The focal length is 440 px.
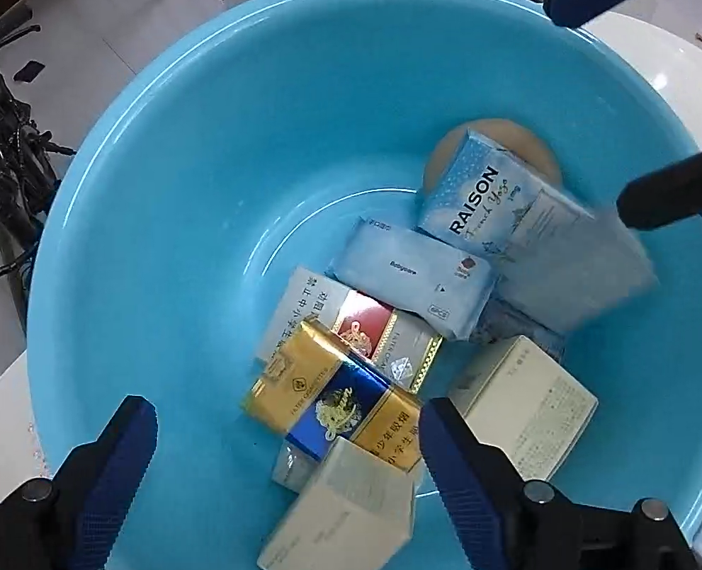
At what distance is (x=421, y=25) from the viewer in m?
0.179

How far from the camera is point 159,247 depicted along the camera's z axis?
17.9cm

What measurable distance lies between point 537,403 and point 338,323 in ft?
0.358

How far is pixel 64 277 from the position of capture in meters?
0.137

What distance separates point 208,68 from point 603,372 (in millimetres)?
246

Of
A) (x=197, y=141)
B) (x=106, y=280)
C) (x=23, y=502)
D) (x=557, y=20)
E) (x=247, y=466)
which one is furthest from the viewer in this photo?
(x=247, y=466)

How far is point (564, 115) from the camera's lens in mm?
195

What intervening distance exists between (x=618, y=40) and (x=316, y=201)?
1.363ft

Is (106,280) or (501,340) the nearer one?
(106,280)

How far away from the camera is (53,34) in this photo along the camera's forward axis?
6.031 feet

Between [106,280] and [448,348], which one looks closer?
[106,280]

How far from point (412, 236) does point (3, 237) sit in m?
1.682

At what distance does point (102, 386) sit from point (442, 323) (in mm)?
154

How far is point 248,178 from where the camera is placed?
21.5 cm

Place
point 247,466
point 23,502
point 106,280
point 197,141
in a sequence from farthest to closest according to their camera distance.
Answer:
point 247,466 > point 197,141 > point 106,280 > point 23,502

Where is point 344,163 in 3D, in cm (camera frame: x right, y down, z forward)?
(-0.3, -7.1, 24.9)

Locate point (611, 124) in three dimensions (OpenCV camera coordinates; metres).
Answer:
(0.132, -0.078, 0.178)

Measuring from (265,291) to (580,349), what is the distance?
18.4cm

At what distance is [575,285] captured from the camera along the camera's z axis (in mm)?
201

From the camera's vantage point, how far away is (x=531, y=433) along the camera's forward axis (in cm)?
18.2

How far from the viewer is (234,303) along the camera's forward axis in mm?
232

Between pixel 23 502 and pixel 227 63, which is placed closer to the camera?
pixel 23 502

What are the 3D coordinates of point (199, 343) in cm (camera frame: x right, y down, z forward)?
(-7.4, 2.9, 20.4)
